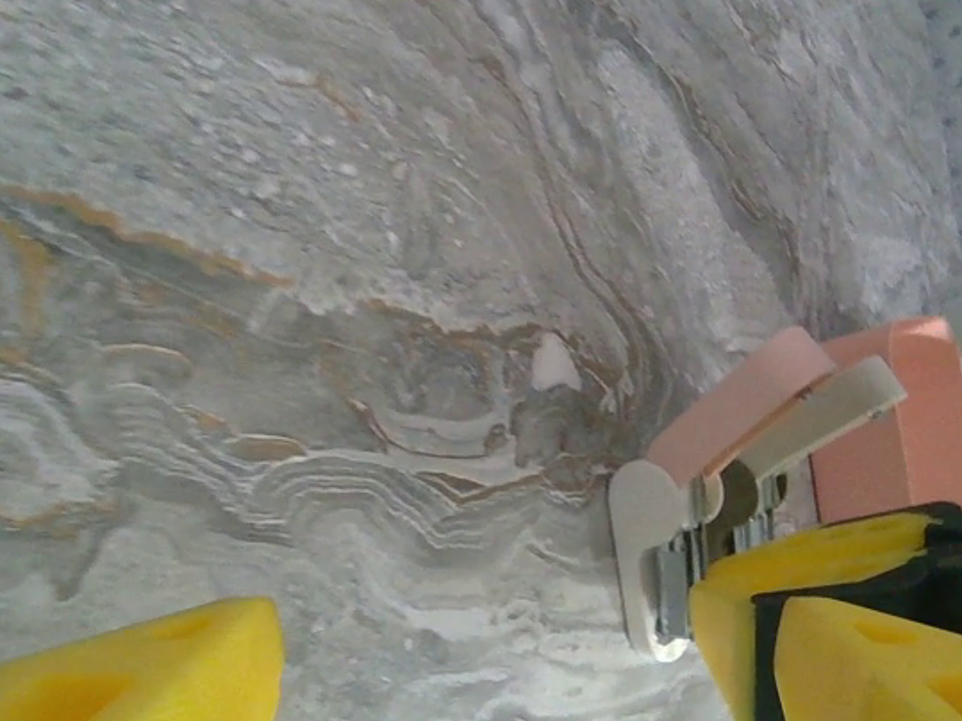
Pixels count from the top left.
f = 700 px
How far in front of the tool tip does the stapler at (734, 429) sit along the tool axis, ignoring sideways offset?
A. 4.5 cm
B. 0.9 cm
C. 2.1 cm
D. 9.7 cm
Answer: D
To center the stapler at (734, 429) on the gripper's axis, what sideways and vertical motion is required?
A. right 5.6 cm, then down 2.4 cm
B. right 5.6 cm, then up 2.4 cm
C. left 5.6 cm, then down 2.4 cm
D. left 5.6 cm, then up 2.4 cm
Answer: A
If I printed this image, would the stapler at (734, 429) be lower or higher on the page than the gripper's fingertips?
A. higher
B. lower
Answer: A
